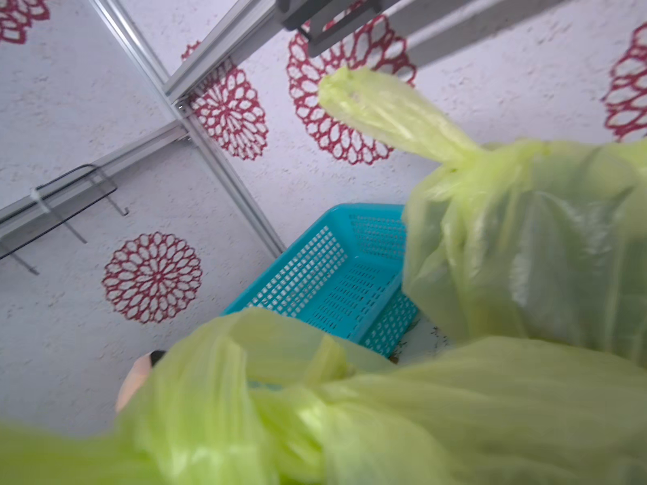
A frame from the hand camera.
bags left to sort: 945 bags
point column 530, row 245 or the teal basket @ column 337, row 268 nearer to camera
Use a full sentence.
When point column 530, row 245 and the teal basket @ column 337, row 268 are compared by distance to the camera, the closer is point column 530, row 245.
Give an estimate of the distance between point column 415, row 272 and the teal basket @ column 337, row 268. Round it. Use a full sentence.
Point column 415, row 272 and the teal basket @ column 337, row 268 sit about 37 centimeters from each other.
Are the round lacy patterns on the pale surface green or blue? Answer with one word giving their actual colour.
Red.
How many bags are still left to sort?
There are 945 bags left to sort.
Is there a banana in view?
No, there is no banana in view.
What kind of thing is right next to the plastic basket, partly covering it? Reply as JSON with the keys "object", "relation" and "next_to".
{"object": "plastic basket", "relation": "next to", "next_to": "yellow-green plastic bags"}
